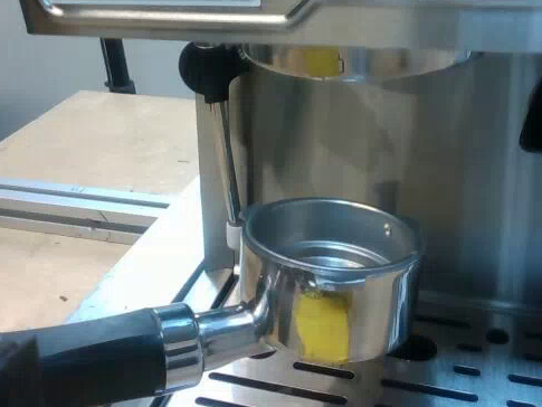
camera-to-spot at (122, 213) minus camera-to-spot at (310, 123)? -> ~7.4 inches
camera-to-spot at (274, 135) minus camera-to-spot at (228, 37)? -> ~5.4 inches
camera-to-spot at (293, 158) minus camera-to-spot at (106, 367)? -> ~6.2 inches
Guess how far the spot at (405, 20) is from the lens. -> ~7.3 inches
